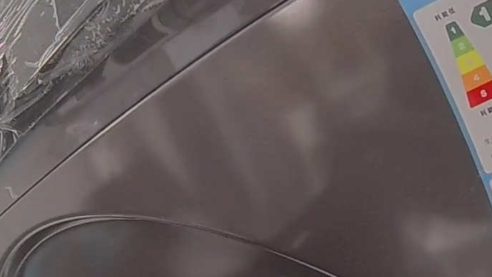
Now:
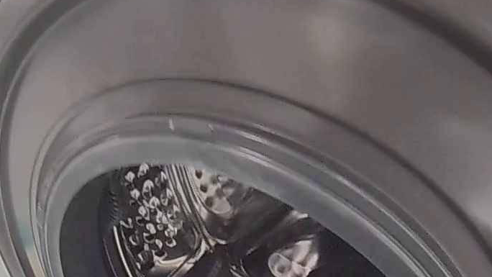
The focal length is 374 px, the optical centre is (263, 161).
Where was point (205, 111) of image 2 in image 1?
out of view
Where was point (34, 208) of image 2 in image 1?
out of view
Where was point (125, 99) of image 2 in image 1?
out of view
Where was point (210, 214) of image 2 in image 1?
out of view
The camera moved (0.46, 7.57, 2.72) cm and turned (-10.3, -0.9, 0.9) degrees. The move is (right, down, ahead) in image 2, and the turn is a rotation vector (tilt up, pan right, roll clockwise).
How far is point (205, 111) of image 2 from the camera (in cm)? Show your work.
Same point in image 1: out of view, so can't triangulate
Estimated depth ≈ 15.6 cm
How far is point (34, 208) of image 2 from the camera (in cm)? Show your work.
Same point in image 1: out of view, so can't triangulate
Estimated depth ≈ 25.3 cm
